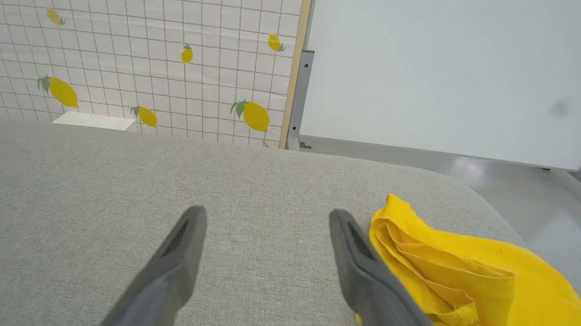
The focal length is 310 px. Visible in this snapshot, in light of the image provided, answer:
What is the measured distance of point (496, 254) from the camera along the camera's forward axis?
321 mm

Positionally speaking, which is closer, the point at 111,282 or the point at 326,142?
the point at 111,282

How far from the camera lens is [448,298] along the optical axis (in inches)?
9.12

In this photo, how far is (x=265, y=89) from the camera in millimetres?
913

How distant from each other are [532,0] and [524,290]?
40.42 inches

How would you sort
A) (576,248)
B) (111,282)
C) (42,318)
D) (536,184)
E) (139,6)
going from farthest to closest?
(536,184)
(576,248)
(139,6)
(111,282)
(42,318)

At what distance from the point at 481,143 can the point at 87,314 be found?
4.404 ft

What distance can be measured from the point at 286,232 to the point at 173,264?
23.6 cm

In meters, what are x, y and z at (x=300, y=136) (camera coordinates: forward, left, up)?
(1.208, -0.037, 0.098)

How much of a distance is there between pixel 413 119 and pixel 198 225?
1184 mm

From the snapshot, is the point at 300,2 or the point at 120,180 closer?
the point at 120,180

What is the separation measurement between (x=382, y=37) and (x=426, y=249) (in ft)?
2.959

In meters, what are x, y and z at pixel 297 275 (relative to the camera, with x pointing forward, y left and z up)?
(0.267, -0.007, -0.098)

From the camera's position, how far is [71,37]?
0.815 metres

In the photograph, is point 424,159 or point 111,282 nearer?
point 111,282

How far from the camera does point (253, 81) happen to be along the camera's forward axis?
2.953ft

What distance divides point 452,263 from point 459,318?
0.146 ft

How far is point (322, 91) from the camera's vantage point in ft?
3.637

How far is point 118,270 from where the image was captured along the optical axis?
9.23 inches

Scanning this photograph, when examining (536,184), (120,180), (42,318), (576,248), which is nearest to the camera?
(42,318)

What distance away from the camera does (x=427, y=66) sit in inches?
42.40

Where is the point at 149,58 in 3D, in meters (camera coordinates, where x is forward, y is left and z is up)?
(0.853, 0.390, 0.290)

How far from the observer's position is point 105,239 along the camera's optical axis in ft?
0.843
